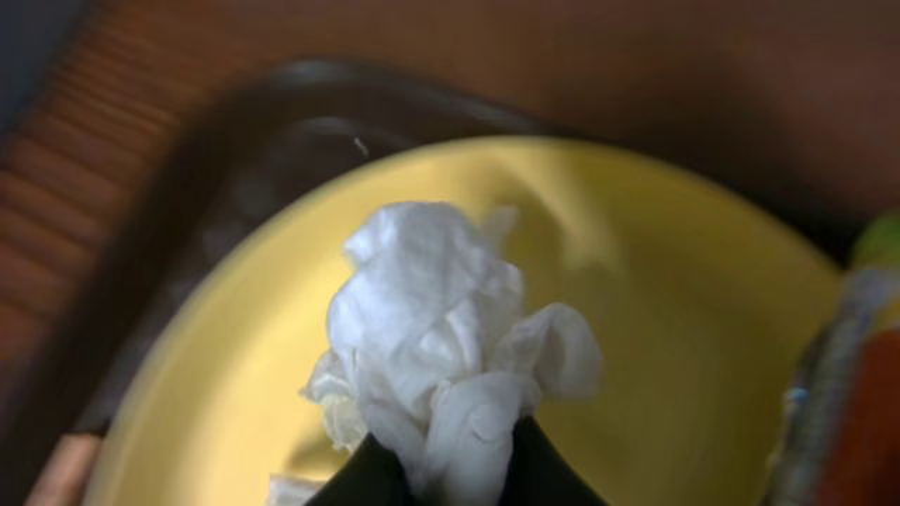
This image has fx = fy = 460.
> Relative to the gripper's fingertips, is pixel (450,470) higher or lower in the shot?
Pixel (450,470) is lower in the shot.
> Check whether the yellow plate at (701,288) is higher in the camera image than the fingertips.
Yes.
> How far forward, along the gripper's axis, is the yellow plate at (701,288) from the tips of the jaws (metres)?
About 0.04 m, forward only.
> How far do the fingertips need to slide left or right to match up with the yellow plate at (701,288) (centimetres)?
Approximately 7 cm right.
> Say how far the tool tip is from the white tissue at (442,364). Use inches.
1 in away.
